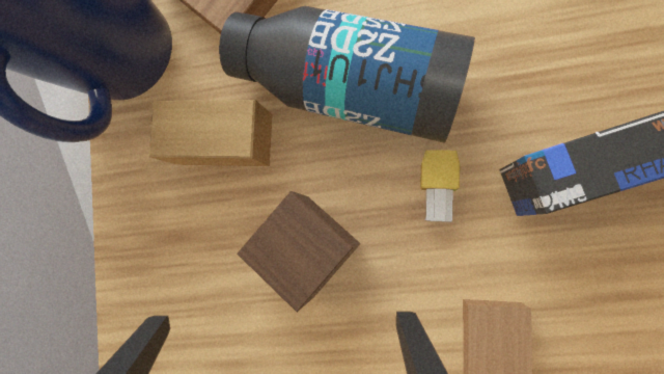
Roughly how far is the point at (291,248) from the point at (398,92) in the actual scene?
~7.7 centimetres.
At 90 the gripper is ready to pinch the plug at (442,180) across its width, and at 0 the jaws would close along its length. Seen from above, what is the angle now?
~86°.
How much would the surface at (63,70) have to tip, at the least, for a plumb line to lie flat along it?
~4°.
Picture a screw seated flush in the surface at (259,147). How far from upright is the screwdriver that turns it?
~90°.
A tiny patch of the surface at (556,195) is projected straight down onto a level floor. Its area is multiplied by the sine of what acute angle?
~90°.
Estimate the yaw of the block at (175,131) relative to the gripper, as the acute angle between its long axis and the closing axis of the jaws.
~3°.
